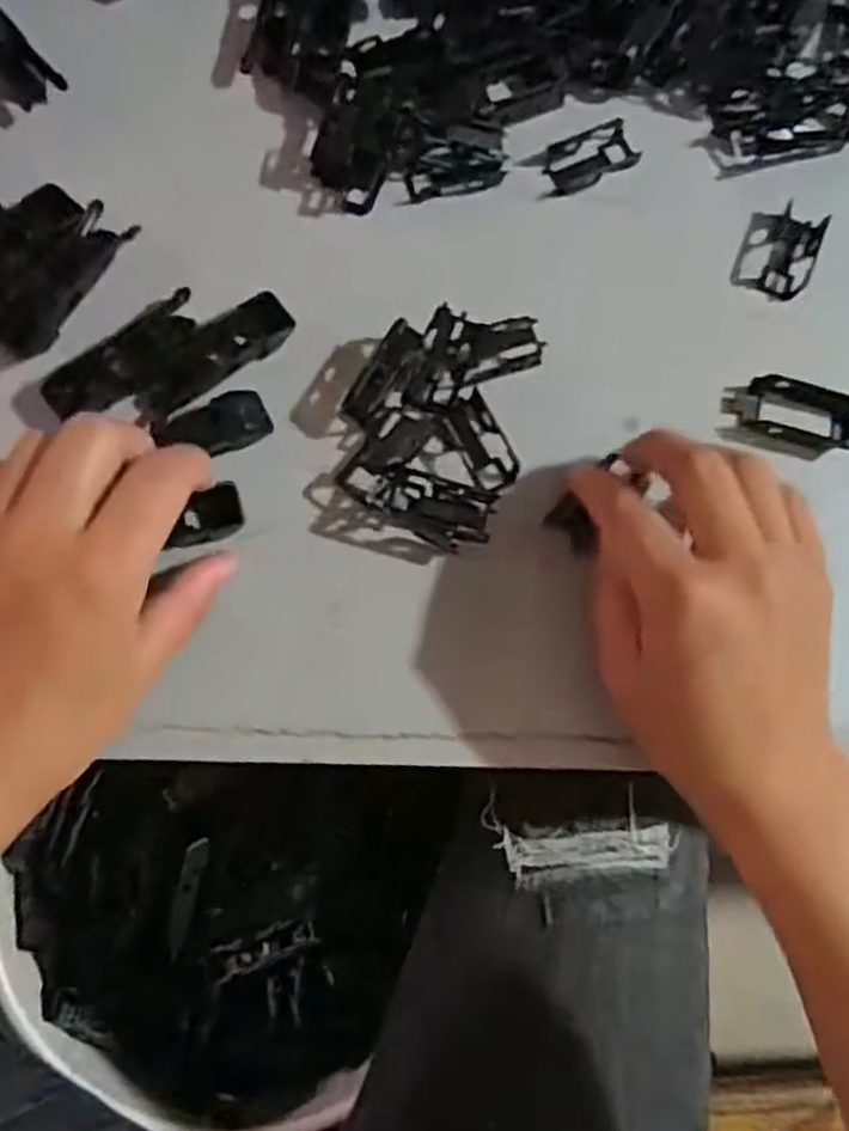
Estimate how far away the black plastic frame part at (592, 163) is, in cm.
37.2
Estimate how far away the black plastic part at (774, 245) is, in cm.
37.5
